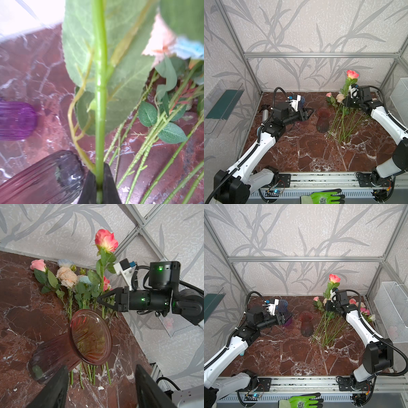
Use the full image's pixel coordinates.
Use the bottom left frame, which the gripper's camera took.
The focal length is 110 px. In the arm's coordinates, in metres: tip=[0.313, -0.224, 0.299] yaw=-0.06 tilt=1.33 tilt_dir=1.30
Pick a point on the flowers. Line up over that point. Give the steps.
Flowers: pixel (66, 277)
Spot straight below the gripper: (14, 405)
Error right in the image ≈ -0.007 m (measured in the arm's xy plane; from this camera angle, the point appears right of the landing spot)
Error up in the image ≈ 0.381 m
Image right, in the arm's axes = (cos(yaw), sin(yaw)) = (cos(-0.06), sin(-0.06)) = (0.998, -0.060)
Image up, in the arm's axes = (-sin(yaw), cos(yaw)) = (0.060, 0.998)
Move = error right × image right + error up × image up = -0.007 × (0.998, -0.060) + 0.381 × (0.060, 0.998) = (0.016, 0.381) m
Target = tip + move = (0.313, -0.224) + (0.016, 0.381) = (0.329, 0.157) m
Length of the move = √(0.016² + 0.381²) = 0.381 m
Lined up before the move (within 0.02 m)? 0.381 ≥ 0.02, so no
